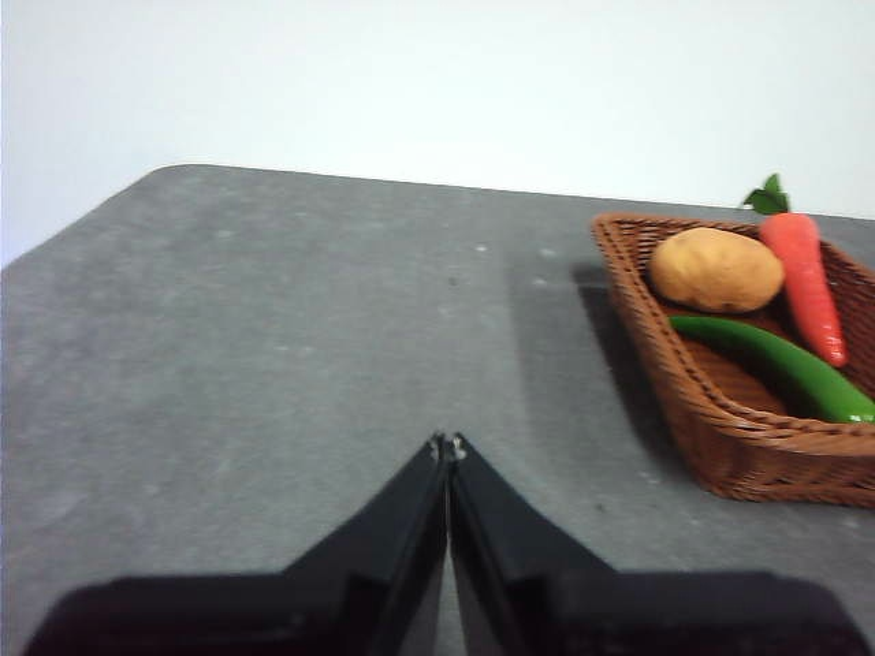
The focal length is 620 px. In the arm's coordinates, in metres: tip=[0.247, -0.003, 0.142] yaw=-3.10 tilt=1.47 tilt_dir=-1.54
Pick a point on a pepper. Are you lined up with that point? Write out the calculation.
Pepper: pixel (779, 361)
Spot straight below the gripper: below the picture
Error right in the picture ≈ 0.209 m
Error up in the picture ≈ 0.232 m
Picture right, in the arm's axes = (cos(yaw), sin(yaw)) = (cos(-3.10), sin(-3.10)) = (-0.999, -0.042)
Picture up, in the arm's axes = (-sin(yaw), cos(yaw)) = (0.042, -0.999)
Move = error right × picture right + error up × picture up = 0.209 × (-0.999, -0.042) + 0.232 × (0.042, -0.999) = (-0.199, -0.241) m
Target = tip + move = (0.247, -0.003) + (-0.199, -0.241) = (0.048, -0.244) m
Distance to move = √((-0.199)² + (-0.241)²) = 0.313 m
Lined up (within 0.02 m)? 0.313 ≥ 0.02, so no
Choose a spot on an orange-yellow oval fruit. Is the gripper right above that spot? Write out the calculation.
Orange-yellow oval fruit: pixel (714, 268)
Spot straight below the gripper: below the picture
Error right in the picture ≈ 0.200 m
Error up in the picture ≈ 0.328 m
Picture right, in the arm's axes = (cos(yaw), sin(yaw)) = (cos(-3.10), sin(-3.10)) = (-0.999, -0.042)
Picture up, in the arm's axes = (-sin(yaw), cos(yaw)) = (0.042, -0.999)
Move = error right × picture right + error up × picture up = 0.200 × (-0.999, -0.042) + 0.328 × (0.042, -0.999) = (-0.186, -0.336) m
Target = tip + move = (0.247, -0.003) + (-0.186, -0.336) = (0.061, -0.339) m
Distance to move = √((-0.186)² + (-0.336)²) = 0.384 m
Lined up (within 0.02 m)? 0.384 ≥ 0.02, so no
